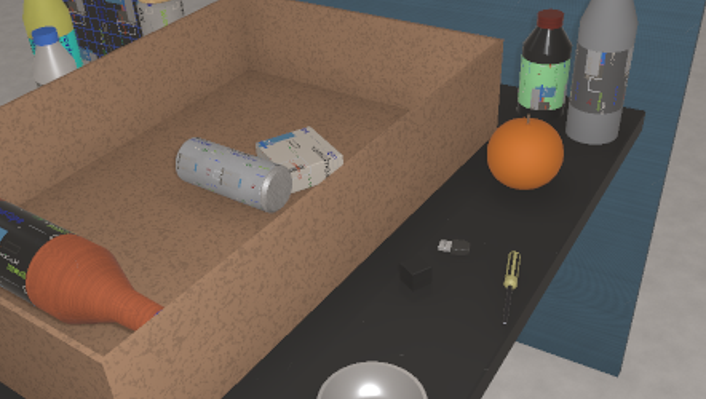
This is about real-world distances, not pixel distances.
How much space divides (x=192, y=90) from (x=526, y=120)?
46.9cm

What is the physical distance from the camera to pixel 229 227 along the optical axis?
2.683 feet

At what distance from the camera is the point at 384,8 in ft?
4.531

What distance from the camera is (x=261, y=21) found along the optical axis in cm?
109.1

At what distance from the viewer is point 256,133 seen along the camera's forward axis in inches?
38.85

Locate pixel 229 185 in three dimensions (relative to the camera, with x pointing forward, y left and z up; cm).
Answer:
(82.7, 13.4, 1.5)

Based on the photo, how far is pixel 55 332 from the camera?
521 millimetres

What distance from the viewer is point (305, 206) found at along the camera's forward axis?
0.648 metres

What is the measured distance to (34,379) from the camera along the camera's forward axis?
1.937ft

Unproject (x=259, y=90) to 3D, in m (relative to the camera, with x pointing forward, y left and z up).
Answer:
(1.090, 0.133, 0.154)

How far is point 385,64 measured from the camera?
3.296ft

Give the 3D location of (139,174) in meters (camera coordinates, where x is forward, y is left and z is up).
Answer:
(0.916, 0.257, 0.030)

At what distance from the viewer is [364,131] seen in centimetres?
97.7
